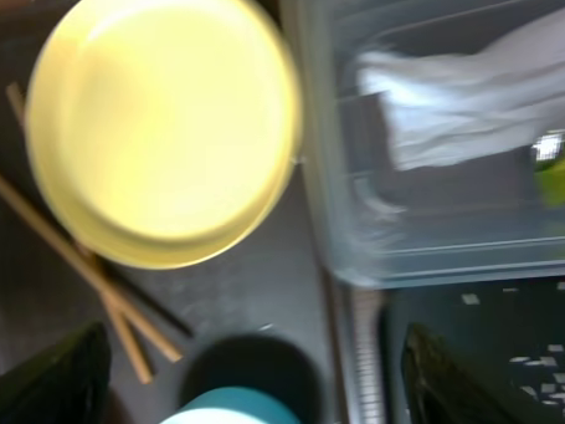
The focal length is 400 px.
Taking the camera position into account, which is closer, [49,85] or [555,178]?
[555,178]

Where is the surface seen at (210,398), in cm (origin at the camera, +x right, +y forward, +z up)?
(-4.7, 25.9, -12.1)

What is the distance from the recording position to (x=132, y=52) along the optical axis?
0.861 ft

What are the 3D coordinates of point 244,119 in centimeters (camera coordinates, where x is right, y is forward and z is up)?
(-2.5, 25.7, 5.9)

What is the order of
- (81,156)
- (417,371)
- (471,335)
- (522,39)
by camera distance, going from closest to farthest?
(417,371) → (522,39) → (471,335) → (81,156)

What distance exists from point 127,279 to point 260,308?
0.10 metres

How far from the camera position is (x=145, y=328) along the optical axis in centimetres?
28.2

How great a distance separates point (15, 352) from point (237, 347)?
0.615 ft

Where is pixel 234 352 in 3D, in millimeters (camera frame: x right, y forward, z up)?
(-34, 277, -97)

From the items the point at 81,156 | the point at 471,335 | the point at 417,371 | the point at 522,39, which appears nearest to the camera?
the point at 417,371

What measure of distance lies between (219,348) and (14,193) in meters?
0.19

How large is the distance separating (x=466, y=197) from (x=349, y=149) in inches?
2.82

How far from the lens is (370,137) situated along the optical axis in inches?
9.60

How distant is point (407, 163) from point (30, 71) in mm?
270

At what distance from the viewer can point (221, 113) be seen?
259mm

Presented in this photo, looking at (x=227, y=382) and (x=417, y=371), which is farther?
(x=227, y=382)

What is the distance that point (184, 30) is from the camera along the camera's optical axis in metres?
0.26

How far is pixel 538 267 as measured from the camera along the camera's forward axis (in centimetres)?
23.5

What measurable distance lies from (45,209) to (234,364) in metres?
0.18

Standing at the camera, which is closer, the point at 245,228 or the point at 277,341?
the point at 245,228

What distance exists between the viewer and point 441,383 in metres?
0.08

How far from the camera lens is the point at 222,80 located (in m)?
0.26

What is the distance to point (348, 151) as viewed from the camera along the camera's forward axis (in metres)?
0.25
